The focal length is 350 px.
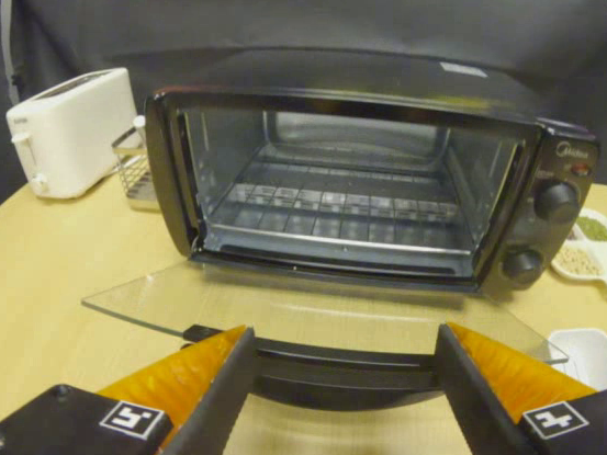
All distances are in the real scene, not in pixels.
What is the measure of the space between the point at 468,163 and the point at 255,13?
470 mm

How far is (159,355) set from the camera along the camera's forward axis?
0.263 metres

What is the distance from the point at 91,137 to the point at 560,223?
1.904 ft

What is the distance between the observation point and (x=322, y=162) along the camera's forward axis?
45.8cm

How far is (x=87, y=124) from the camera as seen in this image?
0.425 m

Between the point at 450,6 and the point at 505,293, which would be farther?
the point at 450,6

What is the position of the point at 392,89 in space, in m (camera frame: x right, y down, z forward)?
(0.061, -0.111, 0.226)

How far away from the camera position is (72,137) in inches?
15.91

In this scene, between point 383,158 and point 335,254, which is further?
point 383,158

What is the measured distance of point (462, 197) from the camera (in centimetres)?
33.0

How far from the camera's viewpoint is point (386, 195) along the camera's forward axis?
383 mm

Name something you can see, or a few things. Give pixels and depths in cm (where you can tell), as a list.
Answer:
- tray (594, 246): 33.5 cm
- small white dish (591, 355): 20.6 cm
- toaster (71, 131): 39.8 cm
- table (0, 311)
- oven knobs (555, 202): 20.1 cm
- rack (340, 207): 36.4 cm

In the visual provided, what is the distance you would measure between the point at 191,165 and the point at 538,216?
0.274 meters

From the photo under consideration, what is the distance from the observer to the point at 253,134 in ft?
1.344

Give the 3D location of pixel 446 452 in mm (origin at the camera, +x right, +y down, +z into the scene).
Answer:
(90, 187, 183)

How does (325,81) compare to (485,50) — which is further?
(485,50)

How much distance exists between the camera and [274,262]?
1.049 ft

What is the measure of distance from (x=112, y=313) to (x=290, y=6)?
0.579m
